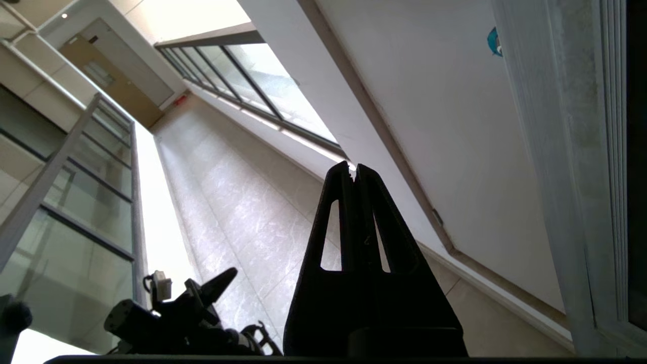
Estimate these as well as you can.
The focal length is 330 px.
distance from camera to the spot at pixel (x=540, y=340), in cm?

120.3 cm

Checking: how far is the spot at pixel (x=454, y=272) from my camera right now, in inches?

59.1 in

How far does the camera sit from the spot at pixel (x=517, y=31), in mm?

184 mm

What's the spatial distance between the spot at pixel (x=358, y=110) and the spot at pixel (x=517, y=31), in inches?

31.1 in

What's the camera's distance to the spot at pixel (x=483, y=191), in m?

0.808 m

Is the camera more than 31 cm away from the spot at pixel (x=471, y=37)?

yes

